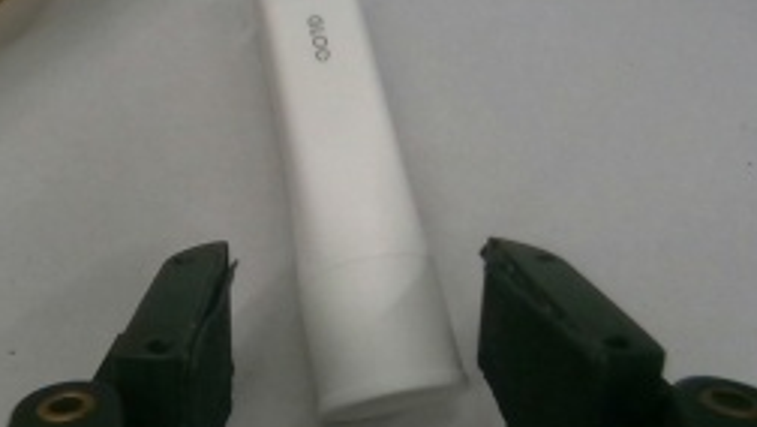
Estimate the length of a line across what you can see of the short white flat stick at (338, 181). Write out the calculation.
Real span ≈ 2.0 cm
Endpoints: (288, 191), (404, 170)
Apparent span = √((404 - 288)² + (191 - 170)²) = 118 px
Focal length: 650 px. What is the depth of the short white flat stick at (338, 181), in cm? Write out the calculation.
Depth = focal length × real span / apparent span = 650 × 2.0 / 118 = 11.0 cm
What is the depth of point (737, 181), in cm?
13.5
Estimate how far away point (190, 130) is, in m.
0.135
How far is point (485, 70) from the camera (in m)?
0.143
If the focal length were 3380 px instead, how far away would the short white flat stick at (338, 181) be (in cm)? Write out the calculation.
Depth = focal length × real span / apparent span = 3380 × 2.0 / 118 = 57.3 cm
